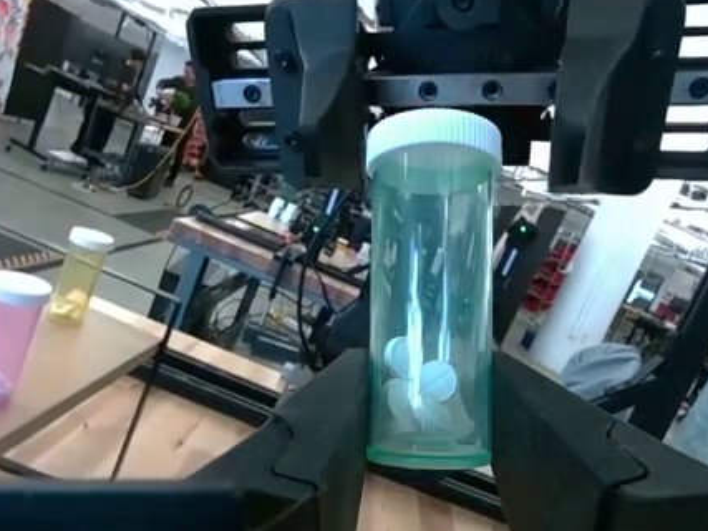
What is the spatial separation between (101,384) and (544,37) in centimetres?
30.1

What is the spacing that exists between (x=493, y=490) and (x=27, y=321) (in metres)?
0.581

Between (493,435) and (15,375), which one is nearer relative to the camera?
(493,435)

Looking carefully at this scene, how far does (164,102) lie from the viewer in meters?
5.496

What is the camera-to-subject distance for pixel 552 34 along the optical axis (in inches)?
6.82

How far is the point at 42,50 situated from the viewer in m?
5.259

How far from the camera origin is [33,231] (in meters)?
3.470

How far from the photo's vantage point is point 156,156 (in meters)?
5.509

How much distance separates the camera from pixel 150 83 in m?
5.449

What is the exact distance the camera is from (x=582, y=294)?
4.787 m

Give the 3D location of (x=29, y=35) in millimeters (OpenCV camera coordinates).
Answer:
(-3026, -2142, 5228)

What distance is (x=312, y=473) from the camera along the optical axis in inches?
2.35

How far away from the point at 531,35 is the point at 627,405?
55.6 cm

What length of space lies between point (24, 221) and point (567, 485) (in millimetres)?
4128

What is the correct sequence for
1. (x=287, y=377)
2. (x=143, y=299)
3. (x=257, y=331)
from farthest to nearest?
(x=143, y=299), (x=257, y=331), (x=287, y=377)

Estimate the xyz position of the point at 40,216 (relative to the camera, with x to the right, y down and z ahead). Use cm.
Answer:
(-213.5, -33.1, 378.8)

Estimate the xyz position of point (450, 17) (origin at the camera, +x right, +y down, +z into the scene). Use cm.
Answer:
(3.2, -8.3, 18.0)

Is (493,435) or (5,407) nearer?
(493,435)

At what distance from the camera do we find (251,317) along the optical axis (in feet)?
8.661

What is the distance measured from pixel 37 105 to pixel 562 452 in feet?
20.739

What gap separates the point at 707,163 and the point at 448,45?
90mm

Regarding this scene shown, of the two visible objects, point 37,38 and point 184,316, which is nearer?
point 184,316

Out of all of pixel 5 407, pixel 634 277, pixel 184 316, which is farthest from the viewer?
pixel 634 277
